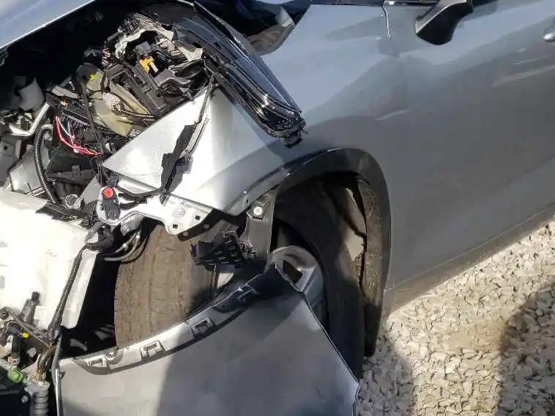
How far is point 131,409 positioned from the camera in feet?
7.91

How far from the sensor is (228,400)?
7.97 feet

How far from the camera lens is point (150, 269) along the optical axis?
2.53 m

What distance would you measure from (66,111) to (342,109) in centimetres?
81

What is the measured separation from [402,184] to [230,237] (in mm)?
859

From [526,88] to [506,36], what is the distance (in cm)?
23

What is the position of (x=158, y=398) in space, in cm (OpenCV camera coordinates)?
(-30, 48, 241)

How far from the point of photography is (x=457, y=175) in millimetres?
3414

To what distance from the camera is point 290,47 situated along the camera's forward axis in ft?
8.99

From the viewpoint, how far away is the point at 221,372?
2429mm

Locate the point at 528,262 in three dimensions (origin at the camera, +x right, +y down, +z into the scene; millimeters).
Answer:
(1203, 259, 4784)

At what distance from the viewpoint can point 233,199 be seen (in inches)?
94.2

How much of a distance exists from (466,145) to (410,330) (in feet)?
3.14

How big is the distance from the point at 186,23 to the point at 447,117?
1120 millimetres

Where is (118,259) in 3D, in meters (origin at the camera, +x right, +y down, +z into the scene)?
(-0.42, 0.14, 2.51)

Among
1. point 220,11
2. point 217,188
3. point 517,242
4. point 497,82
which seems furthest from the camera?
point 517,242

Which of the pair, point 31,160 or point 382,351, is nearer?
point 31,160

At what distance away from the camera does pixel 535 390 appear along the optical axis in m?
3.67

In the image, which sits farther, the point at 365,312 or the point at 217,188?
the point at 365,312

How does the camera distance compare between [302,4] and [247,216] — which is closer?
[247,216]

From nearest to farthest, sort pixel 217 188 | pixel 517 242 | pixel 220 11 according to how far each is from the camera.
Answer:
pixel 217 188, pixel 220 11, pixel 517 242

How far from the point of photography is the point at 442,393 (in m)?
3.60

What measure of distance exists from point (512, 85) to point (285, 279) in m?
1.55
